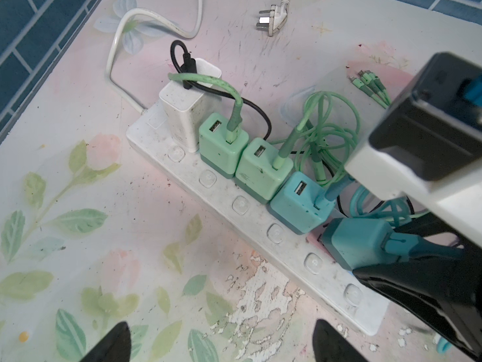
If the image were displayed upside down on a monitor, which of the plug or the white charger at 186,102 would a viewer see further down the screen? the white charger
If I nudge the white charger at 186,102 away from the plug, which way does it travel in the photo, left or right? left
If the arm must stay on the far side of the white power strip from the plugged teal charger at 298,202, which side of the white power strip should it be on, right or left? left
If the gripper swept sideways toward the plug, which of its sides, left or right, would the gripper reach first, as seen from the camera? left
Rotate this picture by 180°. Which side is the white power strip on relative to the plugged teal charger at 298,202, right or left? right
